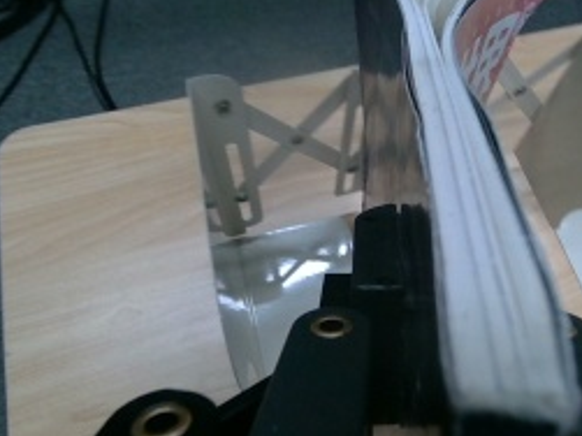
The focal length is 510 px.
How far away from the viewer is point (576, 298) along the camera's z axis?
36.0 cm

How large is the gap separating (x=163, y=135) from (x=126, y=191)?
5.7 cm

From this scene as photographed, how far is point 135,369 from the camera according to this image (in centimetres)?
35.1

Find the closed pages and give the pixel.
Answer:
(488, 288)

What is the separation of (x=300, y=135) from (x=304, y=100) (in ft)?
0.513

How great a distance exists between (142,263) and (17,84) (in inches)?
41.95

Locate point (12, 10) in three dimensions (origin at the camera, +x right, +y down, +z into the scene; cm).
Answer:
(-67.5, -51.1, 134.4)

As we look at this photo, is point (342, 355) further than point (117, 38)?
No

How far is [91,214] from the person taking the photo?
0.404m

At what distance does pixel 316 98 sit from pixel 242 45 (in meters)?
0.934

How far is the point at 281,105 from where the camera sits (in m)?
0.445

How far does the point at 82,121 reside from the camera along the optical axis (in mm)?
443

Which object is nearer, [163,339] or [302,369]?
[302,369]

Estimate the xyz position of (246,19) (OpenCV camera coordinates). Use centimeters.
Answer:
(-11.0, -52.1, 135.1)

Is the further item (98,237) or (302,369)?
(98,237)

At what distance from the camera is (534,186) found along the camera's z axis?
1.239ft

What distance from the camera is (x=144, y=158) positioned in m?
0.426

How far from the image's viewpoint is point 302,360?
0.069 meters
